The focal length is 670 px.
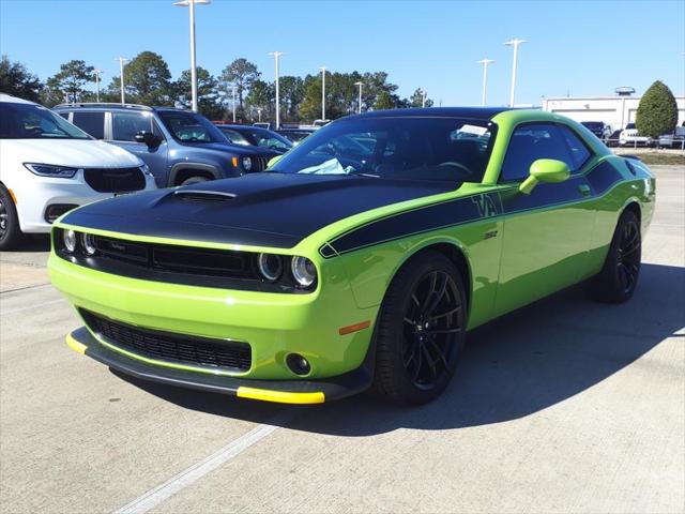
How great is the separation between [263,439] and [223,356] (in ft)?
1.29

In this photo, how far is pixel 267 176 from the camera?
3953 millimetres

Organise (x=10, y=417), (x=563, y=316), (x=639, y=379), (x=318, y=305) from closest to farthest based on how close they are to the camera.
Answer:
(x=318, y=305) < (x=10, y=417) < (x=639, y=379) < (x=563, y=316)

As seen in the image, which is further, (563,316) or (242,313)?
(563,316)

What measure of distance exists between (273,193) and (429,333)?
3.30ft

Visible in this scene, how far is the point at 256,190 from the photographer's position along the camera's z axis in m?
3.34

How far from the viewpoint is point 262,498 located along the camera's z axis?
240cm

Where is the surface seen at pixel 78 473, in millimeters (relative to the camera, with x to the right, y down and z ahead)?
(-1006, 826, 2568)

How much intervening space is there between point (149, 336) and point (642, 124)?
4389 centimetres

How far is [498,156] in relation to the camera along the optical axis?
3762 millimetres

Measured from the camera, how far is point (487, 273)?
11.5ft

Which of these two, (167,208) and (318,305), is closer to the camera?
(318,305)

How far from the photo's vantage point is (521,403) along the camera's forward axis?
3270 millimetres

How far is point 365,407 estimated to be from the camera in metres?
3.17

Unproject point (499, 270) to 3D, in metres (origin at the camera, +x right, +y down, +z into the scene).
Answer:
(0.83, 0.07, 3.58)

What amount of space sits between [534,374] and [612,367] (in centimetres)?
50

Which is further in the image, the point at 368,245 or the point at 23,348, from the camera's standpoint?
the point at 23,348

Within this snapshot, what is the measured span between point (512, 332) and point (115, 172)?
15.8 feet

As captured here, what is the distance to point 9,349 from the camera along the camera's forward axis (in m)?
3.98

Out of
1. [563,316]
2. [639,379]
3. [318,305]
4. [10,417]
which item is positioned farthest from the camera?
[563,316]

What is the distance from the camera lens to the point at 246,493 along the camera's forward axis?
2.43 metres

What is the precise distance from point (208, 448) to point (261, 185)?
137 cm

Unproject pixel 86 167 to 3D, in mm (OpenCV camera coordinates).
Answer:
(-2681, -935, 7047)
